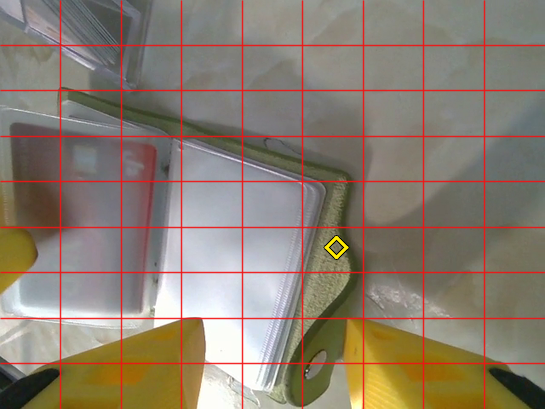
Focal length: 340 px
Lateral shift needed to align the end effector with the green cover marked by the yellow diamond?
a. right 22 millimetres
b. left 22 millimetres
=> a
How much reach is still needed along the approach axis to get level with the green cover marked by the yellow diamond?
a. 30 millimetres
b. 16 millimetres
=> a
